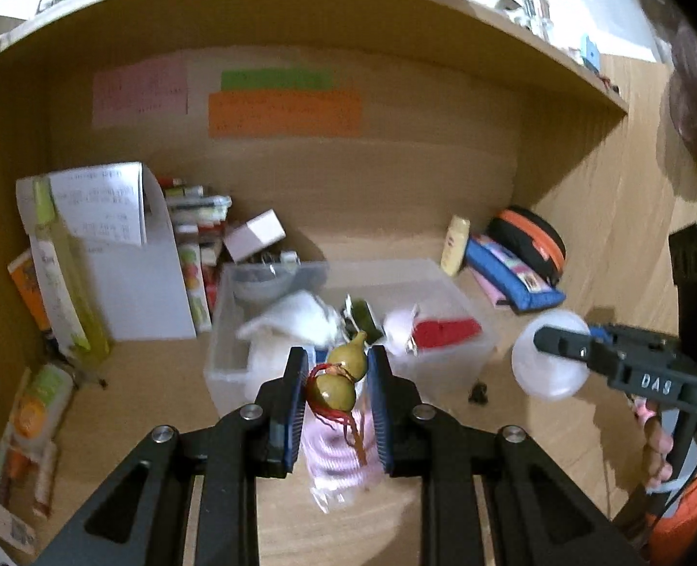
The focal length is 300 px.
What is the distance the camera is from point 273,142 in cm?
35.5

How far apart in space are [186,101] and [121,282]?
0.240 m

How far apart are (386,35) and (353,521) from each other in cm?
47.3

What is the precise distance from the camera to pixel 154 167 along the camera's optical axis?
0.317 metres

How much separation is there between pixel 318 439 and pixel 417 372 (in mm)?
100

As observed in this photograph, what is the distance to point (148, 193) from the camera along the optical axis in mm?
215

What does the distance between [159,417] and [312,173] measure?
0.356m

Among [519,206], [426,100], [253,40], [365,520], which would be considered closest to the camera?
[365,520]

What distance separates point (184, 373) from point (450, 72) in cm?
54.5

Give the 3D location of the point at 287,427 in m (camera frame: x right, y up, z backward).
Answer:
(-0.016, -0.039, -0.073)

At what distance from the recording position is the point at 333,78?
32.9 centimetres

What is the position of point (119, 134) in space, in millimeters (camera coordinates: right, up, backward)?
(-305, 199, -272)

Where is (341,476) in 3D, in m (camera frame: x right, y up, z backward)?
(-0.004, -0.138, -0.180)

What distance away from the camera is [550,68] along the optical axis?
0.232 m

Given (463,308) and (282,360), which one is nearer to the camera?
(282,360)

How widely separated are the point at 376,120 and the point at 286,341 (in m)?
0.323

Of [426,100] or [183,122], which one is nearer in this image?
[183,122]

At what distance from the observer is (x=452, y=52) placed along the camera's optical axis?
0.281 m

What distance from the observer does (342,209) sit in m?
0.437

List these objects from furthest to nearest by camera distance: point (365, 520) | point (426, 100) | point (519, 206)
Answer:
point (519, 206), point (426, 100), point (365, 520)

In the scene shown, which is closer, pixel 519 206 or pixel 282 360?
pixel 282 360

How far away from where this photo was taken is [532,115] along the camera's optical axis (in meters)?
0.402

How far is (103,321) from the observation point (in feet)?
0.890
